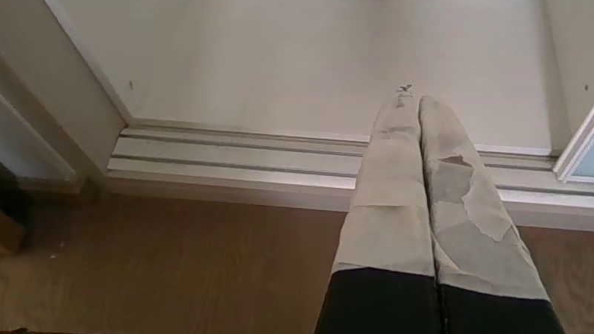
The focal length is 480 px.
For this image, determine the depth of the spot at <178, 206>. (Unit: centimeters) approx. 84.4 centimeters
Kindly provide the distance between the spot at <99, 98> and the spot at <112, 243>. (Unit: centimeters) approx. 23.1 centimeters
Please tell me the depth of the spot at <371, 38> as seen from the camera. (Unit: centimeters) approx. 87.9 centimeters
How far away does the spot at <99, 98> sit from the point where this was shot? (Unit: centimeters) approx. 77.9 centimeters
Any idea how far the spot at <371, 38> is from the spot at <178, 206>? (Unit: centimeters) approx. 45.3 centimeters
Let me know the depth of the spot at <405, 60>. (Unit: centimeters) approx. 84.3 centimeters
